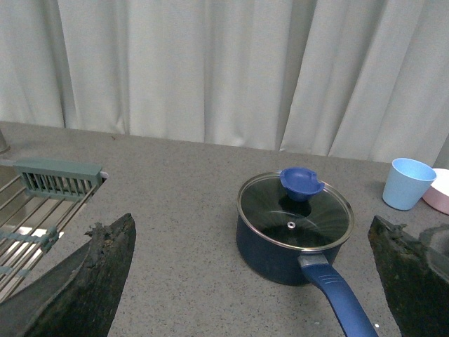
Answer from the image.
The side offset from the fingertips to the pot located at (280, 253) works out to 6.1cm to the right.
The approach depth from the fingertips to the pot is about 17.5cm.
